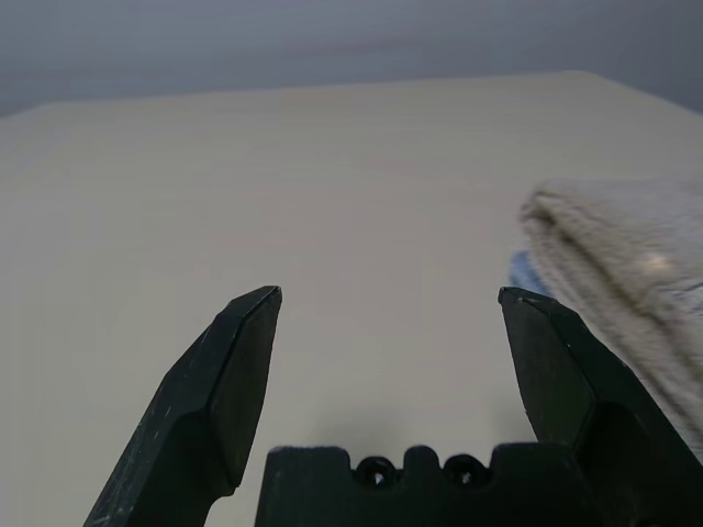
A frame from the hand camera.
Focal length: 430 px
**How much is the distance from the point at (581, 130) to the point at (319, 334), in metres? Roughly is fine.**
0.47 metres

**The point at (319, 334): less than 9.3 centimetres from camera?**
no

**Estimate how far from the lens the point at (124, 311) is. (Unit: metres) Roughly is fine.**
0.26 metres

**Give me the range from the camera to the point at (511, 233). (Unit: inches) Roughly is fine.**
12 inches

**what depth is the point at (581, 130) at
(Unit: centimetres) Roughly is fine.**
52 centimetres

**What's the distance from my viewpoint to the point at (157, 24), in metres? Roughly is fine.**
0.74 metres

